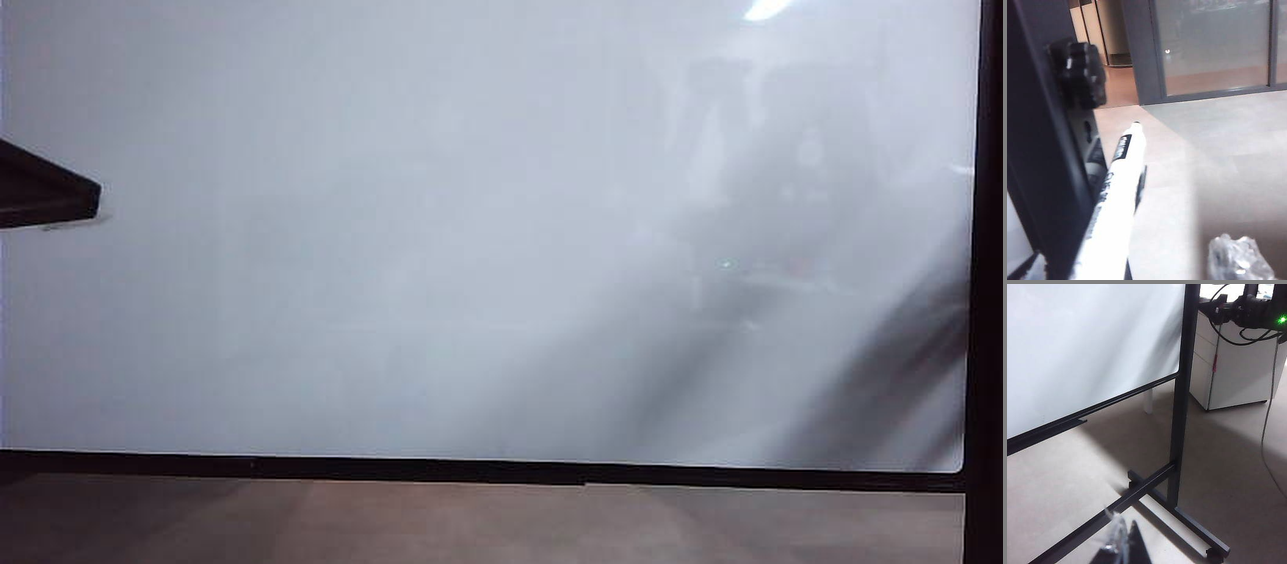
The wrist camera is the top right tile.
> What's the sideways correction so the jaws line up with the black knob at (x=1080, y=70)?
left 15 mm
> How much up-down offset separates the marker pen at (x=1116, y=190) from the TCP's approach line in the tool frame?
up 10 mm
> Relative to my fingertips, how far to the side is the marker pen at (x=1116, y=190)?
left 6 mm
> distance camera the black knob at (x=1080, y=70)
88 mm
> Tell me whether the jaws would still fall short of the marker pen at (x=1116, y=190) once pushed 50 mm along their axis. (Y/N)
N
